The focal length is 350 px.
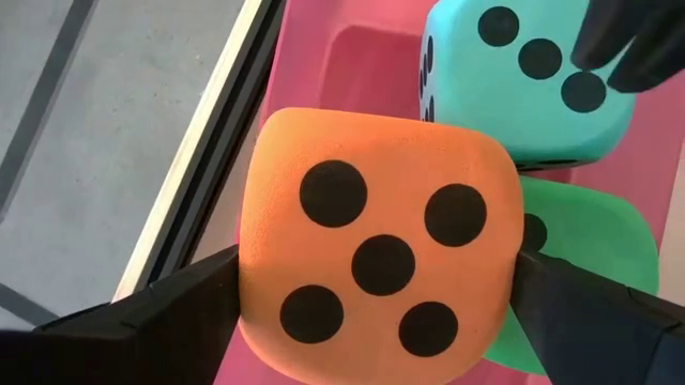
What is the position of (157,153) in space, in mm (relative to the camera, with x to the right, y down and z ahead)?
(-610, -137, 1121)

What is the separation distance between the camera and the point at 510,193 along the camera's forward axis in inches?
3.65

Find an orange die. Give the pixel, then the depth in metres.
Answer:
[380,251], 0.091 metres

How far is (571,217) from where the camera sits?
0.114 m

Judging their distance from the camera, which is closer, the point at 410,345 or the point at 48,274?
the point at 410,345

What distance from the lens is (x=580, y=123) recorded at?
11.0 cm

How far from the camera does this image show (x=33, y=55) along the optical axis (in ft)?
3.972

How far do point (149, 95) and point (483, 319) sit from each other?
51.33 inches

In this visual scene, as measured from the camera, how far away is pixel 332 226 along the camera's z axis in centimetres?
9.1

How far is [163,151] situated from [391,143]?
1.199 m

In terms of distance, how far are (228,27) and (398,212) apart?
1228 mm

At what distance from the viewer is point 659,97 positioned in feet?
0.662

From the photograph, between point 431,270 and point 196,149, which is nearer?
point 431,270

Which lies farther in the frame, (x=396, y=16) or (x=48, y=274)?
(x=48, y=274)

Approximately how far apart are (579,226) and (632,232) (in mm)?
17

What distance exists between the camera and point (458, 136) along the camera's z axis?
92 millimetres

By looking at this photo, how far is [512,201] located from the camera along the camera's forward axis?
0.304ft

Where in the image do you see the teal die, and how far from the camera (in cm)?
(515, 74), 11.4 cm

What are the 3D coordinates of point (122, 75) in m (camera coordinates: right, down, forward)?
(-0.752, -0.406, 1.159)

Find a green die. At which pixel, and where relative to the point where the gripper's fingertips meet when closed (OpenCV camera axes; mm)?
(583, 241), offset (69, -4, 4)
